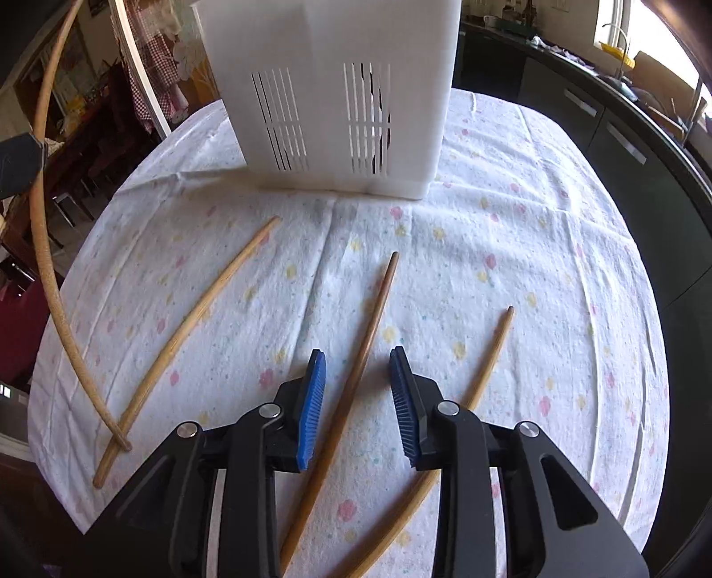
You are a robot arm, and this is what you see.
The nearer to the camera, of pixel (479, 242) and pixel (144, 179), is pixel (479, 242).
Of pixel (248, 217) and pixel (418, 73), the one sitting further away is pixel (248, 217).
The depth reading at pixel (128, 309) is 15 cm.
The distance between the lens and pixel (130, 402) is 12 cm.
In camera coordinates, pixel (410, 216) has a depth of 17 cm.
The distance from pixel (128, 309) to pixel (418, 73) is 24 cm.
